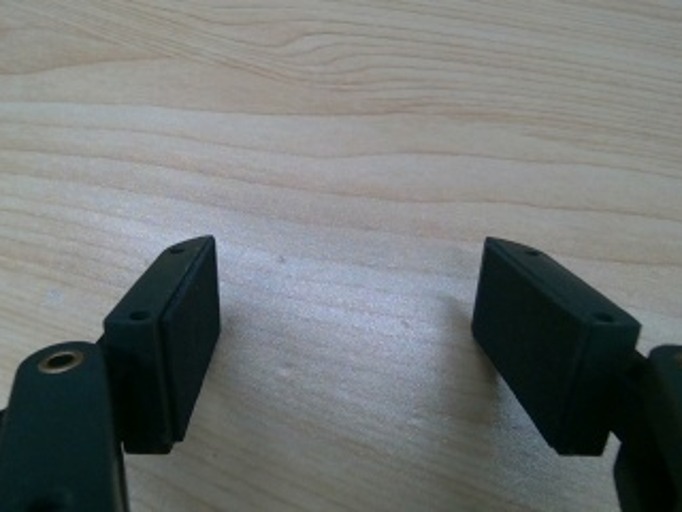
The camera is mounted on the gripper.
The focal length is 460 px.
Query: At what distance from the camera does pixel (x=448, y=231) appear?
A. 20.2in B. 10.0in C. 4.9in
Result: C.
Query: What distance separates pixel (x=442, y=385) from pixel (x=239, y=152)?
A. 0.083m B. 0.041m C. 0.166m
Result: A.
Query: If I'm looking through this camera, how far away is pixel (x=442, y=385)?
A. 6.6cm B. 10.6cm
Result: B.
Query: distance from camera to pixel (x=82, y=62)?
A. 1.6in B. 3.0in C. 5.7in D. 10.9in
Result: C.
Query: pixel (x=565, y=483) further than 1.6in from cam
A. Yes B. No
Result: A.
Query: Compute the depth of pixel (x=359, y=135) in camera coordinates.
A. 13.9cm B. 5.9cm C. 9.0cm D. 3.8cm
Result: A.
